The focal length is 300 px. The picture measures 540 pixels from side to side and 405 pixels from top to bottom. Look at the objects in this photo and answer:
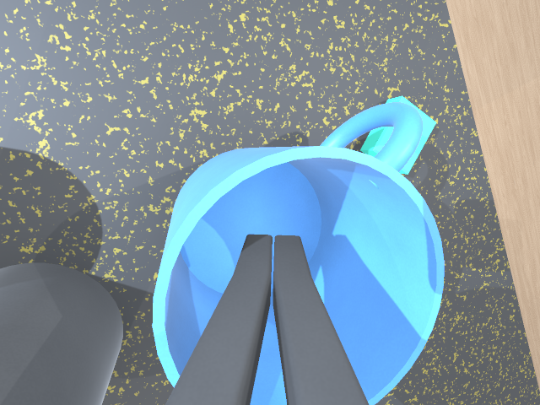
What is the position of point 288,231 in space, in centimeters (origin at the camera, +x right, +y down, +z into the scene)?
(1.1, 1.8, 18.3)

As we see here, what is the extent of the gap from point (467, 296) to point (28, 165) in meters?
0.298

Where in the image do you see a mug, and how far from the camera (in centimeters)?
[343, 240], 16.1 centimeters

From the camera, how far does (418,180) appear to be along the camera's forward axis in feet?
0.677

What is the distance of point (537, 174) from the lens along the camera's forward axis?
148.5 cm

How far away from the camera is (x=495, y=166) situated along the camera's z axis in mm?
1409

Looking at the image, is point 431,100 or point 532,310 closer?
point 431,100

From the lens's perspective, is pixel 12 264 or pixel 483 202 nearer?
pixel 12 264

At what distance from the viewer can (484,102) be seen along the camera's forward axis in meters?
1.333

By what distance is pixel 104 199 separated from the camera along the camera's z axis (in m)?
0.158

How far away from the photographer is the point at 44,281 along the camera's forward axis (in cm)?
13.9

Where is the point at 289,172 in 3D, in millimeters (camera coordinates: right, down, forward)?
(12, -17, 177)

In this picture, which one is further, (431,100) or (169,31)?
(431,100)

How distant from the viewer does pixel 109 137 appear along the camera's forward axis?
15.3 cm

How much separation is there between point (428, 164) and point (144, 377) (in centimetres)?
22.4

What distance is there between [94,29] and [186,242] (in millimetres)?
113

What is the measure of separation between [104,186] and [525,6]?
184.4cm

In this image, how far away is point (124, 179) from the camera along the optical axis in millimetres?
159
